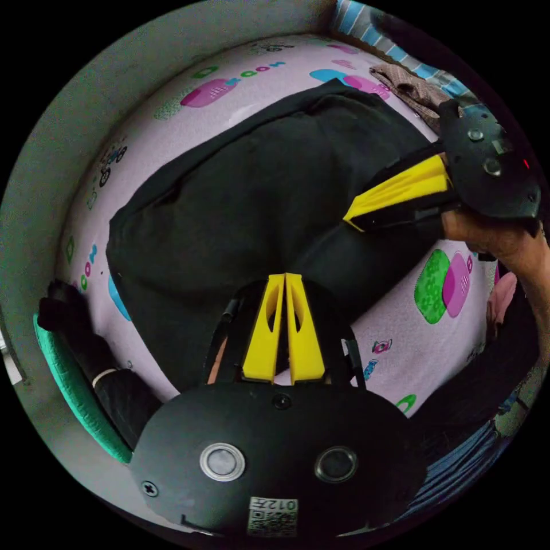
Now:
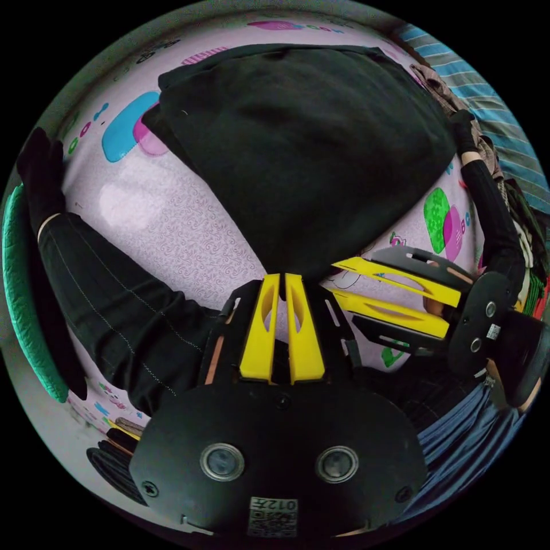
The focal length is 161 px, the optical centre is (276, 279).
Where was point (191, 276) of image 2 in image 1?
hidden
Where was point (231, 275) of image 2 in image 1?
hidden
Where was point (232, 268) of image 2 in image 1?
hidden
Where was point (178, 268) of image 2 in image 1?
hidden
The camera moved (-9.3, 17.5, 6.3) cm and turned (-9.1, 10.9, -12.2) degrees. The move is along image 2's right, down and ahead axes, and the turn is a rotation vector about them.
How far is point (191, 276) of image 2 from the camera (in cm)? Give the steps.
Match in image 1: hidden, so can't triangulate
Depth by eye ≈ 20.4 cm
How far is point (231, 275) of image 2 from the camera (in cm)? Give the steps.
Match in image 1: hidden, so can't triangulate
Depth by eye ≈ 21.1 cm
